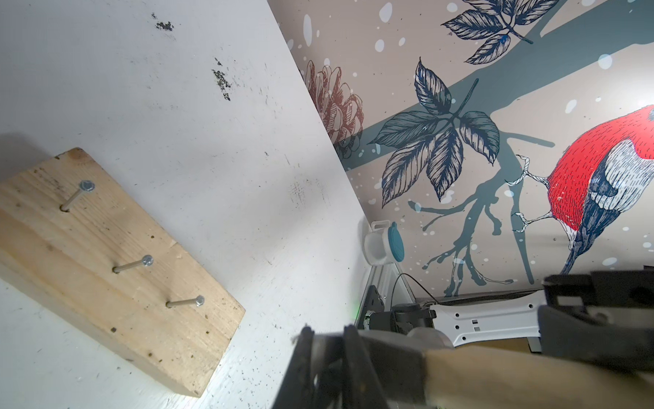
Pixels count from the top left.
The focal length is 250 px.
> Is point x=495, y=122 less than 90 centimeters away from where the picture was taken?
yes
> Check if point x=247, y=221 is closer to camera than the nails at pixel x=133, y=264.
no
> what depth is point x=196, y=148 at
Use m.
0.320 meters
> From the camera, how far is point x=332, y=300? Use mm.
479 millimeters
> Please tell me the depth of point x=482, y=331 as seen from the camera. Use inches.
16.5 inches
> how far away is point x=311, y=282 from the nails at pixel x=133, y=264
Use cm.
30.1 centimeters
